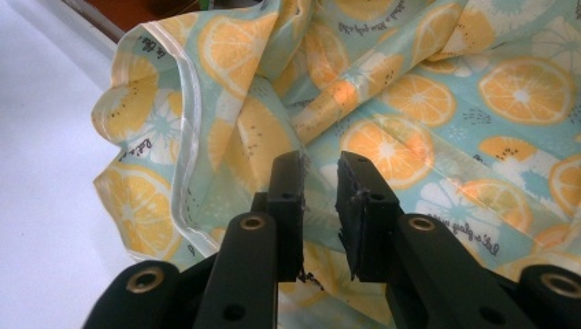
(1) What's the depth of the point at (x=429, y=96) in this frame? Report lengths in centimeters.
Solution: 19.1 centimeters.
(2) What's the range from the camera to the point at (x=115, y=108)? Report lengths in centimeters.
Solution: It's 13.3 centimeters away.
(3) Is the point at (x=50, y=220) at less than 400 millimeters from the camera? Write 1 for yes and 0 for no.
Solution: 1
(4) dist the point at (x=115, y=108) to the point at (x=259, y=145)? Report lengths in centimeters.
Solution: My estimate is 6.7 centimeters.
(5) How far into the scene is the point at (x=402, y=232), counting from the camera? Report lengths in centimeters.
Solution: Maybe 6.9 centimeters.
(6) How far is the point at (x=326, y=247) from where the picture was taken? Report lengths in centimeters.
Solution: Maybe 12.5 centimeters.
